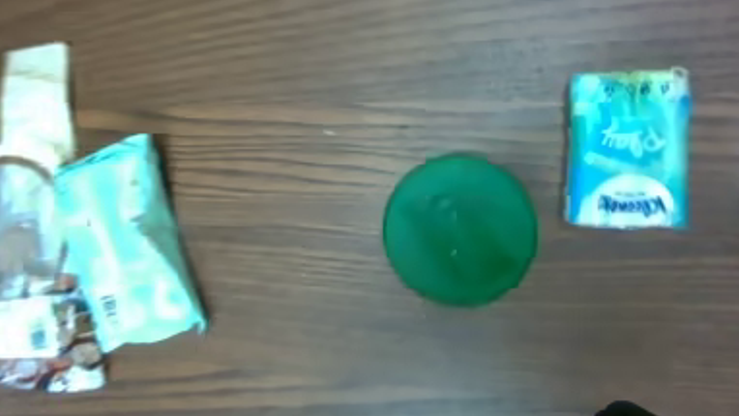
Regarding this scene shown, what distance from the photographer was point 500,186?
26.6cm

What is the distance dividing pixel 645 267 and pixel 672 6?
0.429ft

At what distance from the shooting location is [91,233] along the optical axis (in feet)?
1.220

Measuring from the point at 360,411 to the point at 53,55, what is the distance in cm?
30.0

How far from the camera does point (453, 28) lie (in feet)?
1.135

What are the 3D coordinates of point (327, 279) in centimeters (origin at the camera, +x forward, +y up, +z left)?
(37.1, -4.2, 2.5)

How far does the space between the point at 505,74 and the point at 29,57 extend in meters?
0.302

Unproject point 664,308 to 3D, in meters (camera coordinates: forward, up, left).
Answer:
(0.338, -0.051, -0.148)

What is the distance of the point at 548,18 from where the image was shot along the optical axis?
0.337 metres

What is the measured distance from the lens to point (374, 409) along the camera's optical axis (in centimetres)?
37.1

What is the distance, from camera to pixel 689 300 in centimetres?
33.5

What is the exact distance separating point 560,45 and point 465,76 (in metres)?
0.050

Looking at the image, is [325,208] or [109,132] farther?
[109,132]

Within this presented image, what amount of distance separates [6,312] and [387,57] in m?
0.287

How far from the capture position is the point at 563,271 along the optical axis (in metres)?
0.345

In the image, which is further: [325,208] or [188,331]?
[188,331]

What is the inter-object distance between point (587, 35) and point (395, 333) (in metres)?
0.190

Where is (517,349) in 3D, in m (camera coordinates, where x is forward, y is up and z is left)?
(0.353, -0.077, -0.079)

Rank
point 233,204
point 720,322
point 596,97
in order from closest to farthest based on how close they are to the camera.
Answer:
point 596,97
point 720,322
point 233,204

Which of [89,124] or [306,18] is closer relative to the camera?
[306,18]

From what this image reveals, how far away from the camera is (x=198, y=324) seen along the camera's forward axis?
381 mm

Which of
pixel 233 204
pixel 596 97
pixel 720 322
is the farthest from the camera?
pixel 233 204

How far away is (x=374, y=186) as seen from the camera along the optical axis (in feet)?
1.184
